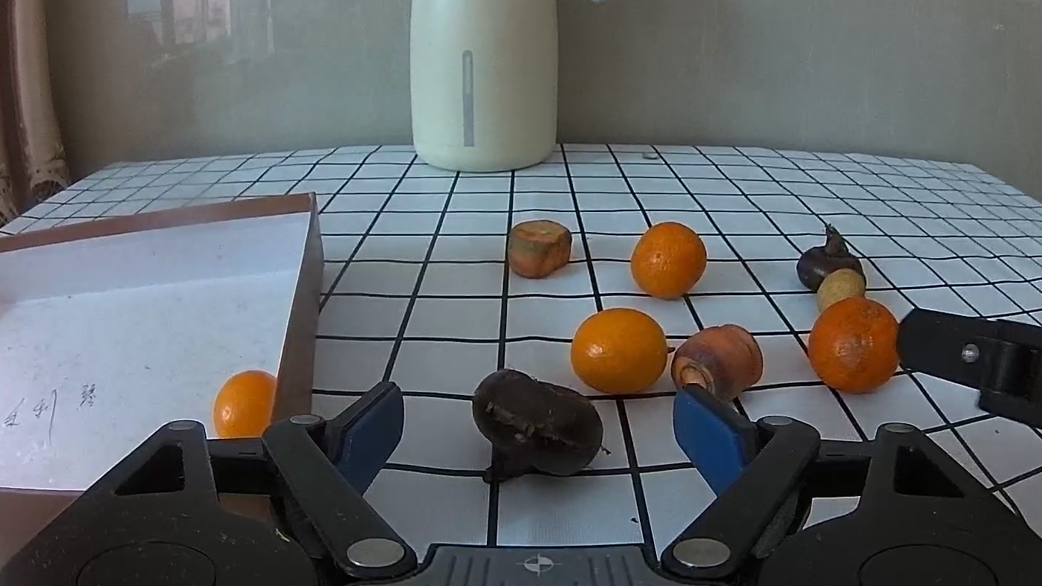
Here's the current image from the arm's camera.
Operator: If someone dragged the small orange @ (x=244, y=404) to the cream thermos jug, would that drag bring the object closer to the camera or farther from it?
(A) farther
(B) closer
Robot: A
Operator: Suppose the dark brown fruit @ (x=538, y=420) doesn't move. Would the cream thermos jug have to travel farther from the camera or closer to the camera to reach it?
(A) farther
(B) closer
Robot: B
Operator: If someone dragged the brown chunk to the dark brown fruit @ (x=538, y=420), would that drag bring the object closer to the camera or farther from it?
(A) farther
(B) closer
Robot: B
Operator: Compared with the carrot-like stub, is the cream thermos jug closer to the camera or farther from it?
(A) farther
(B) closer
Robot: A
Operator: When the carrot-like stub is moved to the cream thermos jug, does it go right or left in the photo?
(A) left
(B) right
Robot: A
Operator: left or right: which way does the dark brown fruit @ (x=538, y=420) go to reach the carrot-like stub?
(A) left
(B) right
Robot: B
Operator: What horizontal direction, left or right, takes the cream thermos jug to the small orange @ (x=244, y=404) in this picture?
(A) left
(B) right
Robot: A
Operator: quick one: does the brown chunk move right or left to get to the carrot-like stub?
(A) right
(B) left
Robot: A
